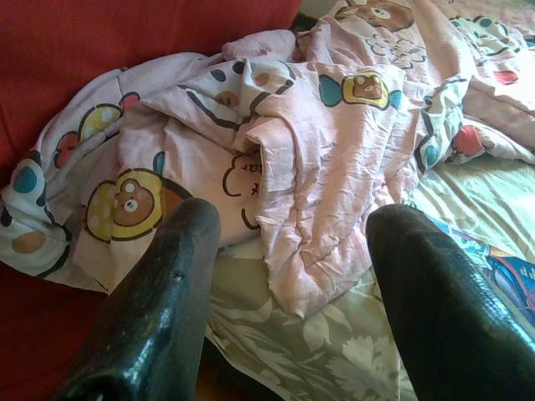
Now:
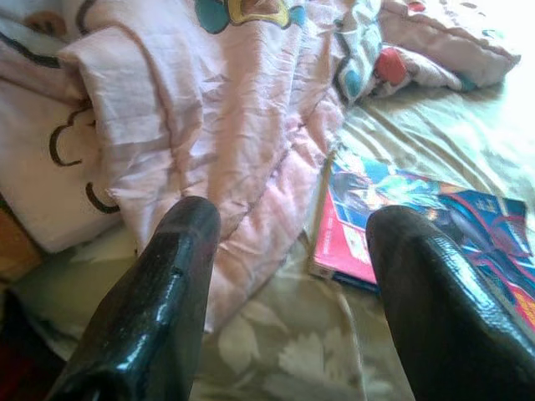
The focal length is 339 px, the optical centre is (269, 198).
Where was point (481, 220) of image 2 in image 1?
[521, 283]
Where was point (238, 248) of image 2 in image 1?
[329, 268]
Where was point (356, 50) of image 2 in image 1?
[438, 129]
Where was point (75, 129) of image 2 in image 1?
[237, 171]
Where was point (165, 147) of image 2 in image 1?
[291, 192]
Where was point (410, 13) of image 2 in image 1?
[495, 93]
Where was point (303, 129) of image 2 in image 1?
[385, 187]
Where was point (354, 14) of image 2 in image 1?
[442, 99]
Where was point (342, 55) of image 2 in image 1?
[425, 133]
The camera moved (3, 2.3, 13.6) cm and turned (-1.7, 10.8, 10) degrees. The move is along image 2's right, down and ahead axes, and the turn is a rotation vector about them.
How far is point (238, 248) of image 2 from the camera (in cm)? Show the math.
Same point in image 1: (329, 268)
Lens distortion: small
Without the rotation = (329, 268) rotated by (1.7, -10.8, -10) degrees = (275, 251)
Disparity in x = 275 − 238 = 37 px
Pixels from centre = 275 − 269 = 6 px
Depth = (focal length × move right − pixels from centre × move ahead) ÷ disparity = (339 × 3 − 6 × 13.6) ÷ 37 = (1017 − 81.6) ÷ 37 = 935.4 ÷ 37 = 25.3 cm
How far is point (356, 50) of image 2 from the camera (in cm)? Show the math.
Same point in image 1: (438, 129)
Lens distortion: small
Without the rotation = (438, 129) rotated by (1.7, -10.8, -10) degrees = (351, 102)
Disparity in y = 102 − 50 = 52 px
Pixels from centre = 102 − 198 = -96 px
Depth = (focal length × move down − pixels from centre × move ahead) ÷ disparity = (339 × 2.3 − (-96) × 13.6) ÷ 52 = (779.7 − (-1305.6)) ÷ 52 = 2085.3 ÷ 52 = 40.1 cm
